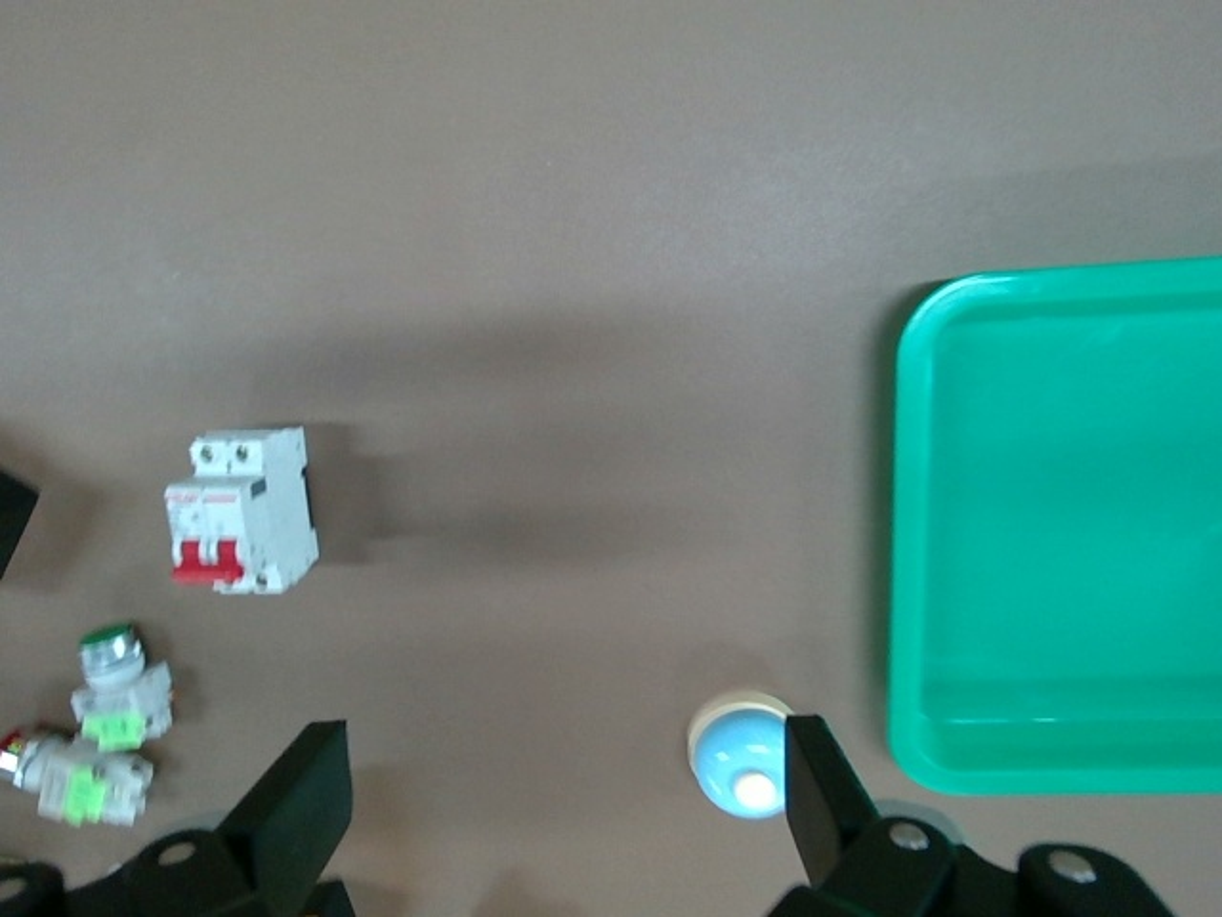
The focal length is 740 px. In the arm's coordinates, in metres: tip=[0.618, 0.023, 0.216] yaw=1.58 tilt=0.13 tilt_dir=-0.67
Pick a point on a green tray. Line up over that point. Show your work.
Green tray: at (1058, 558)
Where the gripper would land: (626, 482)
Error right in the image: about 0.221 m
Error up in the image: about -0.040 m
Image right, in the arm's axes = (cos(yaw), sin(yaw)) = (cos(1.58), sin(1.58)) = (-0.009, 1.000)
Image up, in the arm's axes = (-sin(yaw), cos(yaw)) = (-1.000, -0.009)
Move = error right * image right + error up * image up = 0.221 * (-0.009, 1.000) + (-0.040) * (-1.000, -0.009) = (0.038, 0.221) m
New position = tip + move = (0.618, 0.023) + (0.038, 0.221) = (0.656, 0.244) m
Distance to move = sqrt(0.038^2 + 0.221^2) = 0.224 m
Already lined up (within 0.02 m)? 0.224 >= 0.02, so no
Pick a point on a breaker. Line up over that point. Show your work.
Breaker: at (243, 535)
Where the gripper would land: (626, 482)
Error right in the image: about -0.170 m
Error up in the image: about -0.009 m
Image right, in the arm's axes = (cos(yaw), sin(yaw)) = (cos(1.58), sin(1.58)) = (-0.009, 1.000)
Image up, in the arm's axes = (-sin(yaw), cos(yaw)) = (-1.000, -0.009)
Move = error right * image right + error up * image up = -0.170 * (-0.009, 1.000) + (-0.009) * (-1.000, -0.009) = (0.011, -0.170) m
New position = tip + move = (0.618, 0.023) + (0.011, -0.170) = (0.629, -0.147) m
Distance to move = sqrt(0.011^2 + (-0.170)^2) = 0.170 m
Already lined up (within 0.02 m)? 0.170 >= 0.02, so no
